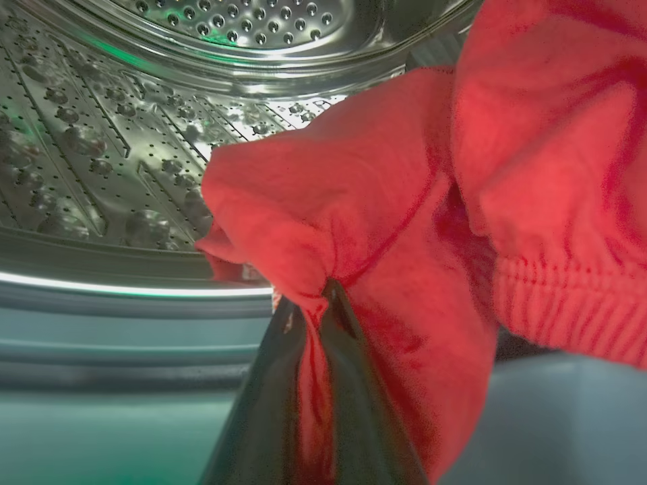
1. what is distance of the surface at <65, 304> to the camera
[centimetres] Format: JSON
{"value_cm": 12.9}
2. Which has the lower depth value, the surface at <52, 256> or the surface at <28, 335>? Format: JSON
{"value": "surface at <28, 335>"}
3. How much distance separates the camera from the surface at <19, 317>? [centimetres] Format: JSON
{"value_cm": 11.9}
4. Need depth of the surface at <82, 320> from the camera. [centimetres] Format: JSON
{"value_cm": 13.0}
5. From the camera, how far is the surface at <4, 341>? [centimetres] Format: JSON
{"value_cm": 11.3}
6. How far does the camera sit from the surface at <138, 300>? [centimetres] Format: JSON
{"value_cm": 14.1}
